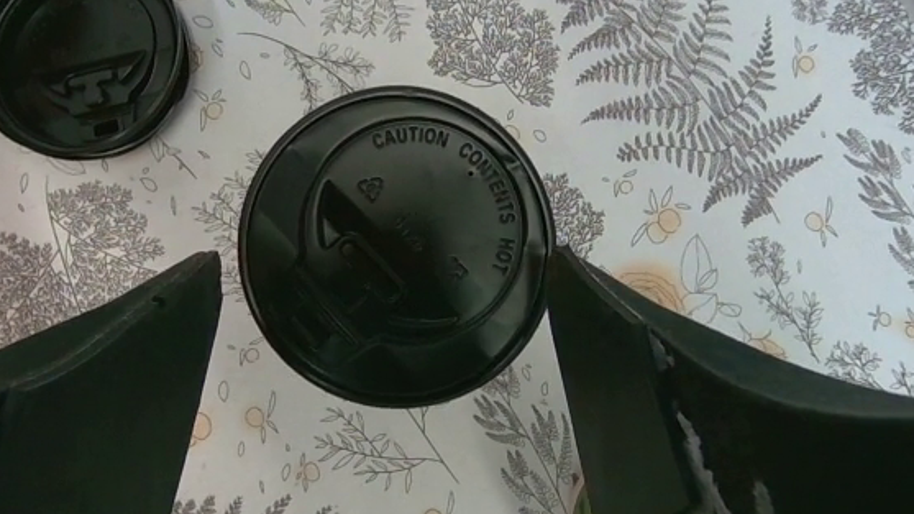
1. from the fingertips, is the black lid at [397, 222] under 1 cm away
no
